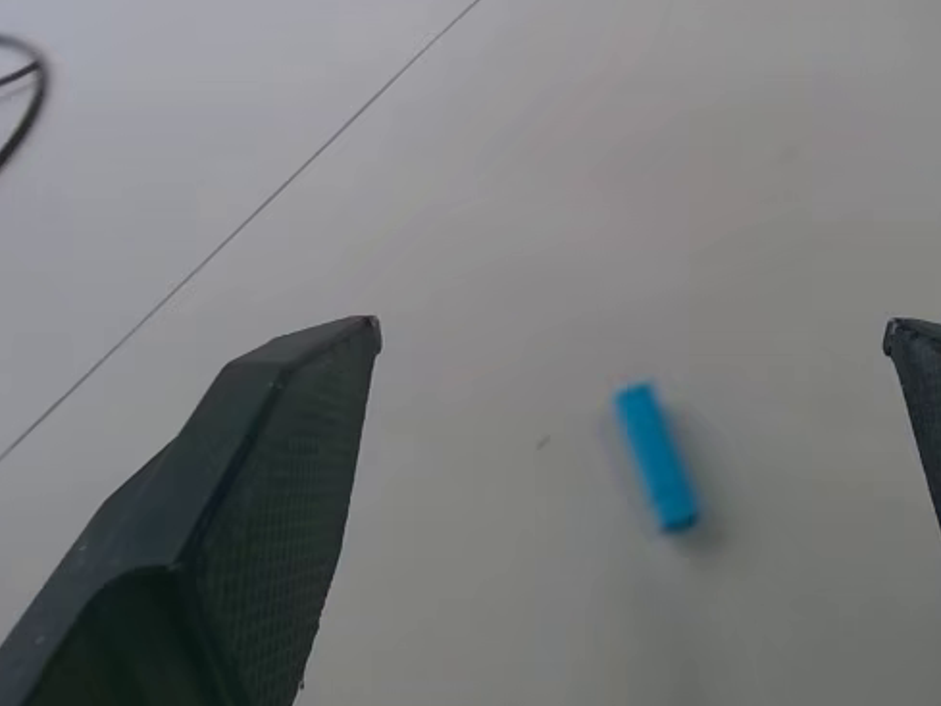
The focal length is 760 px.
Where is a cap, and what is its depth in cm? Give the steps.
Pixel: (653, 456)
Opposite edges: (631, 388), (684, 530)
Size in the image = √((684 − 631)² + (530 − 388)²) = 152 px
Actual size ≈ 3.3 cm
Distance = focal length × actual size / size in the image = 760 × 3.3 / 152 = 16.5 cm
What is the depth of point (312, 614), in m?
0.076
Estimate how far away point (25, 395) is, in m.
0.224
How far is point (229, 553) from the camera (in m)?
0.061
